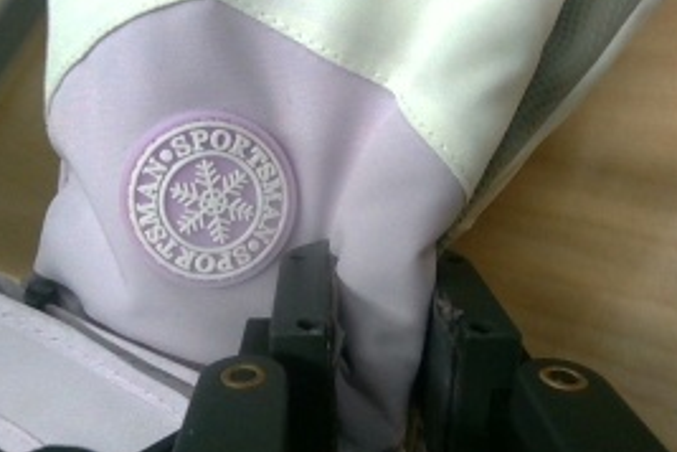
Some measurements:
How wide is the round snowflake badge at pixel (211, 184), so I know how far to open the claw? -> The estimated width of the round snowflake badge at pixel (211, 184) is 2.7 cm.
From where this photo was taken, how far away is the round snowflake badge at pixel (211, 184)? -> From the lens, the round snowflake badge at pixel (211, 184) is about 8.7 cm away.
